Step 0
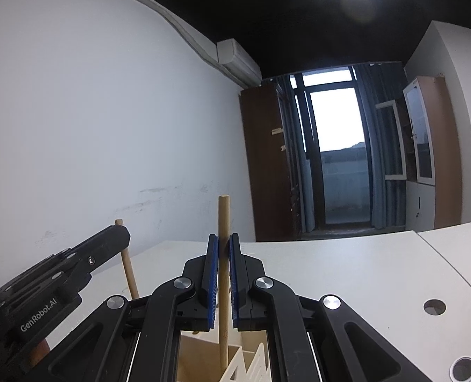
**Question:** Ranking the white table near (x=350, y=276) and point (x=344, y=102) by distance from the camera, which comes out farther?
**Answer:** Point (x=344, y=102).

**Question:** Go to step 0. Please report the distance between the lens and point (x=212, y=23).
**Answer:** Approx. 158cm.

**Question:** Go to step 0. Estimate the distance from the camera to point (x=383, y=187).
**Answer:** Approx. 238cm.

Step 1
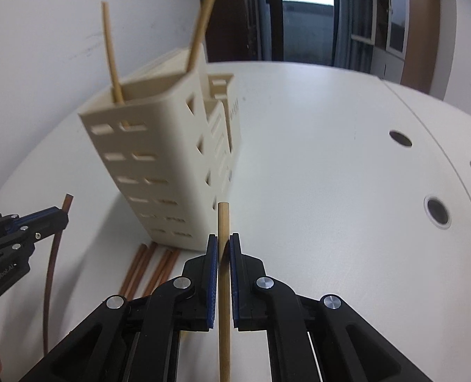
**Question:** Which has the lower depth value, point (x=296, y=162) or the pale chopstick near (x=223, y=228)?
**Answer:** The pale chopstick near (x=223, y=228).

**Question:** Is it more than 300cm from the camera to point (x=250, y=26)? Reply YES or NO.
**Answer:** NO.

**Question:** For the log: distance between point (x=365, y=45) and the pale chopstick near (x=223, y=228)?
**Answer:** Approx. 305cm.

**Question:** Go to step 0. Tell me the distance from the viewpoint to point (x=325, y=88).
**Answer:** Approx. 268cm.

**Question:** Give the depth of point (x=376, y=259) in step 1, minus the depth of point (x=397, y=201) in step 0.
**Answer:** -206cm.

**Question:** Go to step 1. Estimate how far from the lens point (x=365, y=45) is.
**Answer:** Approx. 186cm.

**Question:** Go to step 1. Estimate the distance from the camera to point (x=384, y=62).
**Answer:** Approx. 158cm.

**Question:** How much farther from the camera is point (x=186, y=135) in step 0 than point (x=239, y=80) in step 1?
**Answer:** 81cm.

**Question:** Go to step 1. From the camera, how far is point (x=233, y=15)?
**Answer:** Approx. 152cm.

